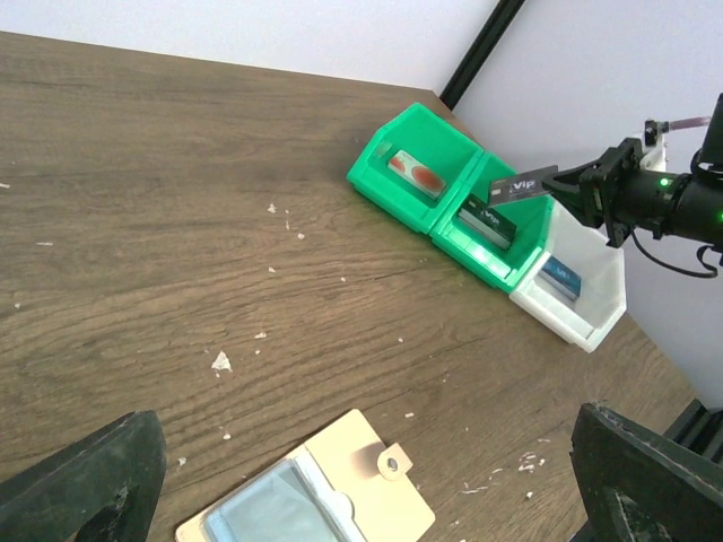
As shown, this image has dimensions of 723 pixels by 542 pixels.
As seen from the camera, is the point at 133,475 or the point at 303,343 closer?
the point at 133,475

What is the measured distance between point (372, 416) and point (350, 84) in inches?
23.21

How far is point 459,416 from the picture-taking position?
16.36 inches

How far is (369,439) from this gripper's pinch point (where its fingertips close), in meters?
0.278

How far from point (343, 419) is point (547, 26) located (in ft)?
2.510

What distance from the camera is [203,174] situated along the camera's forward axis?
468 mm

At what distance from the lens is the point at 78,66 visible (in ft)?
1.602

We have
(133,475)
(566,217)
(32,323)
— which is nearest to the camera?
(133,475)

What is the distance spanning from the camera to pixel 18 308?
306 millimetres

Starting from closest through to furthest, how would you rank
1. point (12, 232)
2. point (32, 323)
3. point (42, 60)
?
1. point (32, 323)
2. point (12, 232)
3. point (42, 60)

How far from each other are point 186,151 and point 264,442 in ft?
1.059

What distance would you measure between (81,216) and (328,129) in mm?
359

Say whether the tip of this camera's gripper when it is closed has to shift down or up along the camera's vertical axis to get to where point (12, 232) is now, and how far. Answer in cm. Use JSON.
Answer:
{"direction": "up", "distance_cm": 6.8}

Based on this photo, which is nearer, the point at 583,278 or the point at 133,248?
the point at 133,248

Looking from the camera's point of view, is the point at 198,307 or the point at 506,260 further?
the point at 506,260

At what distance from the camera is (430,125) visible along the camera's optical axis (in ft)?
2.080

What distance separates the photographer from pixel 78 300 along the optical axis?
328mm

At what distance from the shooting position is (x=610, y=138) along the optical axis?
0.716m

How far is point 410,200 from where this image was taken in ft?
1.750

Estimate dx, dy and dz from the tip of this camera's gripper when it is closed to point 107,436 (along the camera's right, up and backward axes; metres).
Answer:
(-0.047, 0.006, 0.017)

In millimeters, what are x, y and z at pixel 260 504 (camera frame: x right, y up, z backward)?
(-69, -149, -285)

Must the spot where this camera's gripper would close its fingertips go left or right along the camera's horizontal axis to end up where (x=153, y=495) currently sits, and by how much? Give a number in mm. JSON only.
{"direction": "left", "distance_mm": 45}

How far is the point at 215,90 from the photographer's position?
57.4cm

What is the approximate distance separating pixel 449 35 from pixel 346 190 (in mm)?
452

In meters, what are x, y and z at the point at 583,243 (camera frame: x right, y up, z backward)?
(0.312, 0.045, -0.633)

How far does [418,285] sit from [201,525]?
1.051 ft

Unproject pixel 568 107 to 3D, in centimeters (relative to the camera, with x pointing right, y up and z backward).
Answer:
(35.1, 28.9, -76.0)
